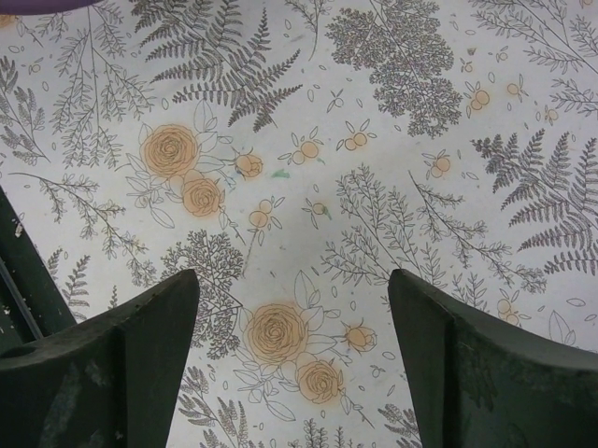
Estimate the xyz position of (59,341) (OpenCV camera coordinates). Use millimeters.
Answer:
(-50, 25, 83)

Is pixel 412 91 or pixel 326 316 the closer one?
pixel 326 316

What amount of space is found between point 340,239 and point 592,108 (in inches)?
8.26

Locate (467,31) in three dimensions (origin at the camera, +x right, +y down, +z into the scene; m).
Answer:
(0.127, -0.145, 0.304)

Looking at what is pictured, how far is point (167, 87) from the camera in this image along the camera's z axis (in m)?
0.294

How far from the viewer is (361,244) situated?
10.88 inches

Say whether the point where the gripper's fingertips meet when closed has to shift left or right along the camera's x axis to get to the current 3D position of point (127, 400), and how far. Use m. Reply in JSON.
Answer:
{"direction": "left", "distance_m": 0.036}

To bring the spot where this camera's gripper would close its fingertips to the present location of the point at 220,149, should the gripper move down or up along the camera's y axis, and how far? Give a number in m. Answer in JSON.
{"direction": "up", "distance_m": 0.072}

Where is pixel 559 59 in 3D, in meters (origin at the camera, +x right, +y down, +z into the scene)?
(0.194, -0.123, 0.301)

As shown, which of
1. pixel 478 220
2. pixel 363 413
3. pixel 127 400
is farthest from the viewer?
pixel 478 220

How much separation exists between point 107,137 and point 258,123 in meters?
0.108

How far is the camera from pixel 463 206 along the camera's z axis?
0.281 meters

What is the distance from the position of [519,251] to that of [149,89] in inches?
11.25

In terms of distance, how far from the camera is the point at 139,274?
271 mm

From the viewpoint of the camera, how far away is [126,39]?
0.300 m

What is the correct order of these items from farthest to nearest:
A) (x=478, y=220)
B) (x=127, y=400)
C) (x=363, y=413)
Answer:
(x=478, y=220) > (x=363, y=413) > (x=127, y=400)

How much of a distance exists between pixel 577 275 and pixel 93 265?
33.0 cm

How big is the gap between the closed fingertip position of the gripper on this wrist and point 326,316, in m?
0.127

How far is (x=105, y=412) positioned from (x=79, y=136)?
0.261 metres

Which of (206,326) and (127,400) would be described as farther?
(206,326)

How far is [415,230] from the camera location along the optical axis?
0.278 metres

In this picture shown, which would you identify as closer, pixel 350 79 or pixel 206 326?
pixel 206 326

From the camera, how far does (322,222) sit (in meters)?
0.278

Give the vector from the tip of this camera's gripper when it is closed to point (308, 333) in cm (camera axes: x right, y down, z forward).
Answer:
(0.9, 5.2, 11.7)

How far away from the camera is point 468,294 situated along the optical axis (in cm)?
27.1

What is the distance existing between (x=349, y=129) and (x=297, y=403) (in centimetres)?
19.0

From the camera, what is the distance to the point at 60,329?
0.872 feet
